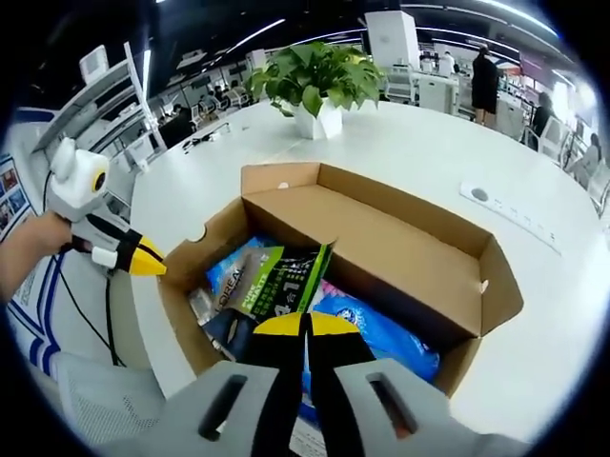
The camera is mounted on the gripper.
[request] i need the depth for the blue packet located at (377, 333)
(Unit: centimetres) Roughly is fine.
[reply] 12 cm
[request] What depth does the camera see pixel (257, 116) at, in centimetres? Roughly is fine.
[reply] 101 cm
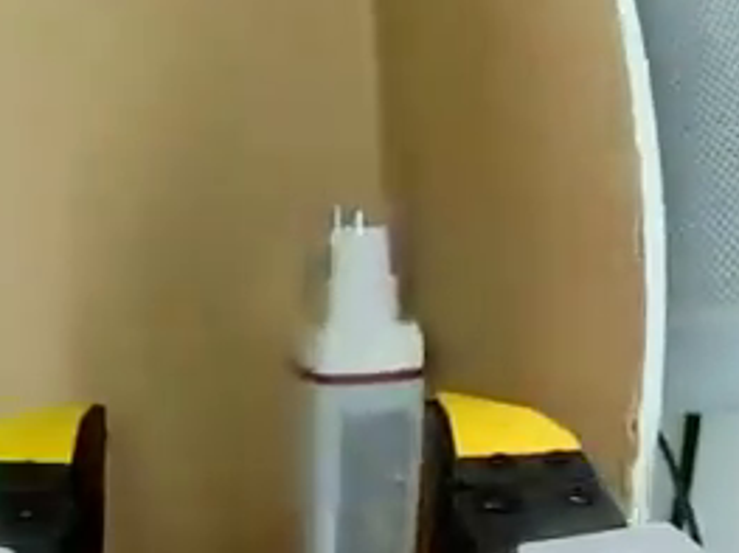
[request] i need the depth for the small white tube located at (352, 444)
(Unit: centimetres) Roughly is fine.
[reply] 13 cm
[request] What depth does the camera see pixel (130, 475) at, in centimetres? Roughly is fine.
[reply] 14 cm
